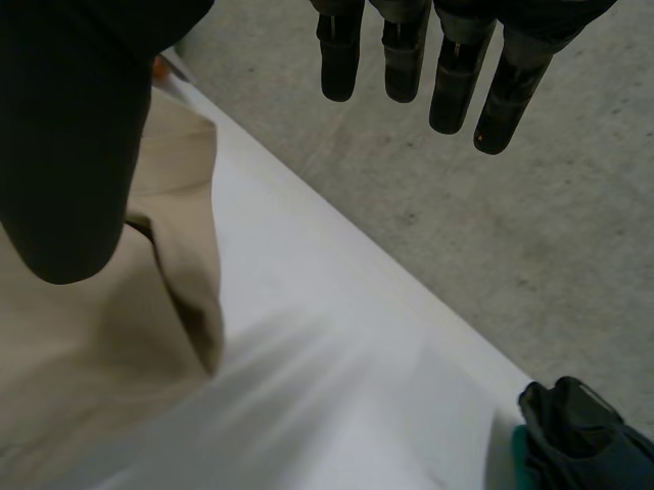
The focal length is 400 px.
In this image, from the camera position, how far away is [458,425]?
385mm

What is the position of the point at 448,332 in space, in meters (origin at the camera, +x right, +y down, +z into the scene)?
(0.177, 0.129, 0.570)

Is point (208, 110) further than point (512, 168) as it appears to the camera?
Yes

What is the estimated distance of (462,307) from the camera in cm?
66.5

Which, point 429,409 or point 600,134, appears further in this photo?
point 600,134

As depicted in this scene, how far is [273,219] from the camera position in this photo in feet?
1.699

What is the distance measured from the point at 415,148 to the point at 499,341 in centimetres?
34.2

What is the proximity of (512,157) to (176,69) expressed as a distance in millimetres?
555

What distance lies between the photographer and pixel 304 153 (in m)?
0.755

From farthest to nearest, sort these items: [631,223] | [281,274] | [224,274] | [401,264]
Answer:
[401,264] → [631,223] → [281,274] → [224,274]

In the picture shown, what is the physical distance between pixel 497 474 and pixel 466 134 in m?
0.470

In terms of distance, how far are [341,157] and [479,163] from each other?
0.768 feet

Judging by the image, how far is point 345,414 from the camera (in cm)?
30.4

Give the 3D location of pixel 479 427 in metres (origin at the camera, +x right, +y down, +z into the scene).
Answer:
(0.159, 0.189, 0.407)

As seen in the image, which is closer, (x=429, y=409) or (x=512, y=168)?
(x=429, y=409)

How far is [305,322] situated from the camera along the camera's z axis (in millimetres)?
372

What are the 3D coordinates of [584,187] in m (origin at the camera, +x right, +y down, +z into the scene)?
(0.373, -0.078, 0.572)

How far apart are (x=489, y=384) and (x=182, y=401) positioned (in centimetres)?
41.5

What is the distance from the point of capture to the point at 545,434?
31.3cm

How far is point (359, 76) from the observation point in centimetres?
69.1

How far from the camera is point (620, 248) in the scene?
56.2cm

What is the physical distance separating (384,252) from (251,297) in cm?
38.6

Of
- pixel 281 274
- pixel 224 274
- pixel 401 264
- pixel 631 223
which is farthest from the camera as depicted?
pixel 401 264
